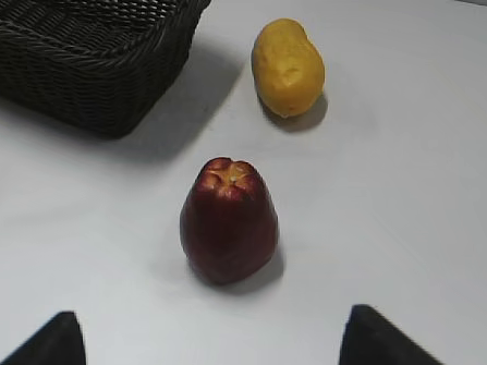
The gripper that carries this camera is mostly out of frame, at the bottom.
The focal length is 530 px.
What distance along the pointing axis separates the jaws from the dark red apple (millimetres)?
212 mm.
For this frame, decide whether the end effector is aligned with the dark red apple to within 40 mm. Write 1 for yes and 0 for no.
0
